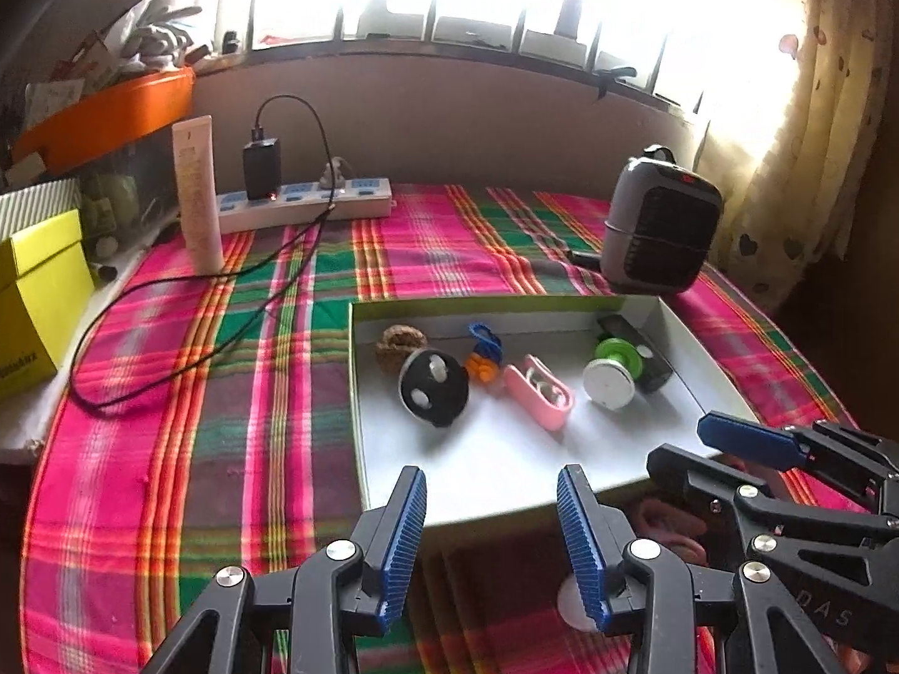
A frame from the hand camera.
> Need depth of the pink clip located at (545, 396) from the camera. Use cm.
23.0cm
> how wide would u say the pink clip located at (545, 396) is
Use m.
0.026m
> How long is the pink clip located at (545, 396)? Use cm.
4.5cm
